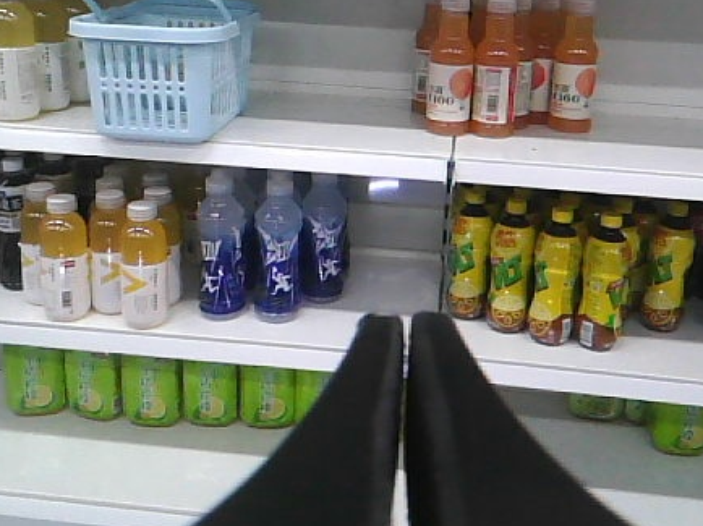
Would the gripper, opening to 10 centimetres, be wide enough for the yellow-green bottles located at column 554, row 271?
yes
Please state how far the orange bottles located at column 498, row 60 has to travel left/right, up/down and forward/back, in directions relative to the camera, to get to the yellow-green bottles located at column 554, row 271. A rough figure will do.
8 centimetres right, 30 centimetres down, 2 centimetres forward
